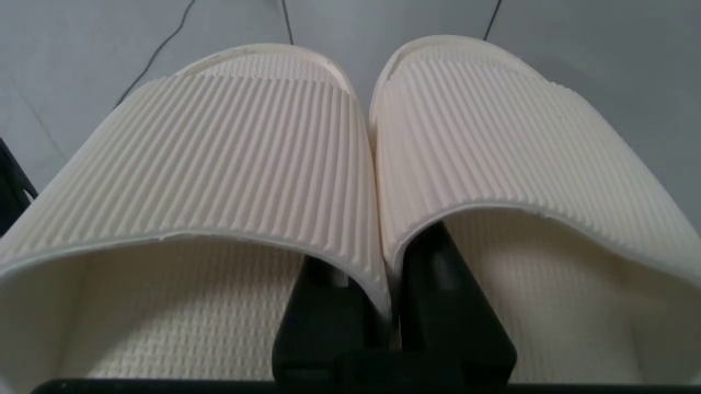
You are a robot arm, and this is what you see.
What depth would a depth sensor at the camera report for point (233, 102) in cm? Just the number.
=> 11.9
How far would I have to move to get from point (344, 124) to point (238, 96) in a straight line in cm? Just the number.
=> 3.8
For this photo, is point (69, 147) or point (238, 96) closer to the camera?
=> point (238, 96)
